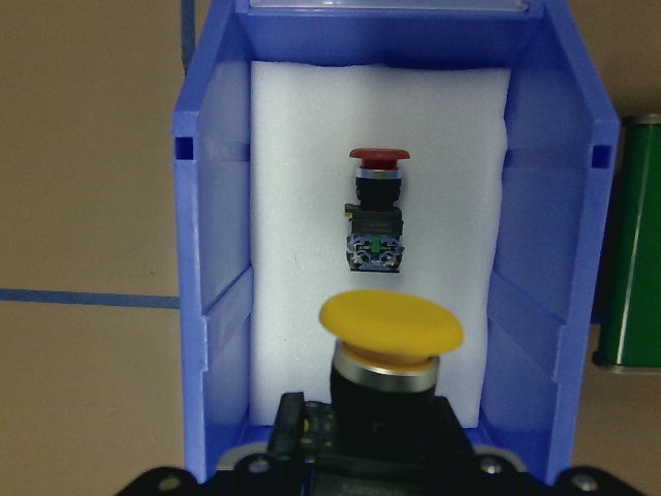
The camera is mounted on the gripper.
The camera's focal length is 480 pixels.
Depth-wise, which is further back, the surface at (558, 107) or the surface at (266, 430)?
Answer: The surface at (266, 430)
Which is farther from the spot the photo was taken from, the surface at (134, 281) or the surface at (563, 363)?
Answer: The surface at (134, 281)
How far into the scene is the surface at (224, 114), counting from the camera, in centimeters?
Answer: 27 cm
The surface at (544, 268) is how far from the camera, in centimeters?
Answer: 26 cm
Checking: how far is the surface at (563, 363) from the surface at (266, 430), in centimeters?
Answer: 22 cm
